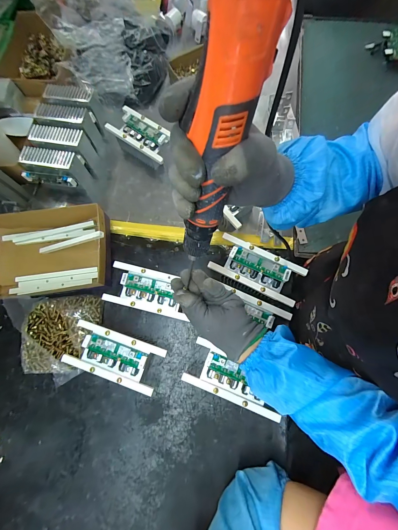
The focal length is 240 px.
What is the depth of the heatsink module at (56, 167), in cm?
55.7
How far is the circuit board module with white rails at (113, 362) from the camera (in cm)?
47.0
